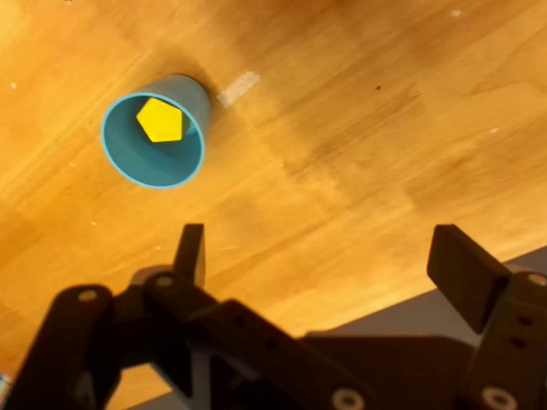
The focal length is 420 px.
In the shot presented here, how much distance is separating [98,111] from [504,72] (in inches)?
13.72

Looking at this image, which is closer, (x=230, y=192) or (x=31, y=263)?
(x=230, y=192)

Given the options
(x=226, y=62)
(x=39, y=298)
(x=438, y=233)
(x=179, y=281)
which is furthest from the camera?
(x=39, y=298)

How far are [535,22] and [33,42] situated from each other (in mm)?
402

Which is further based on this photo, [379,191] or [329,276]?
[329,276]

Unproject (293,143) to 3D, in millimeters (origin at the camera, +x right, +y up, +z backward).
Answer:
(18, 57, -390)

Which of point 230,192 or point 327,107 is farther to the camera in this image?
point 230,192

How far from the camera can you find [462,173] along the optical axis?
398 mm

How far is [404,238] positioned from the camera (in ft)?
1.454

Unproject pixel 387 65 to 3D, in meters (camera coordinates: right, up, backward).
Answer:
(0.092, 0.113, -0.347)

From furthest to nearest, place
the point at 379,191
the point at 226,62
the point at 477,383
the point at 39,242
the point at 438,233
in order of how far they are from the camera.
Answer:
the point at 39,242 > the point at 379,191 > the point at 226,62 > the point at 438,233 > the point at 477,383

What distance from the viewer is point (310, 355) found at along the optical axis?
78mm

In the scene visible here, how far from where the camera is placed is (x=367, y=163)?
1.301ft

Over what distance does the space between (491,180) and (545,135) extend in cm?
5.5

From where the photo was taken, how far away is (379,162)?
0.395 meters

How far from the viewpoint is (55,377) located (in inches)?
3.04

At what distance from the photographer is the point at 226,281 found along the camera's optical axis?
0.493m

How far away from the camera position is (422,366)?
8.8 centimetres

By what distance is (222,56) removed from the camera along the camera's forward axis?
0.349m

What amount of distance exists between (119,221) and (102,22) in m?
0.206

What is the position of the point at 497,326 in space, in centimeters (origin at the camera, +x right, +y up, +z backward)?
(4.8, -2.6, -9.3)

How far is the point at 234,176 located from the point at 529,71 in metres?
0.261
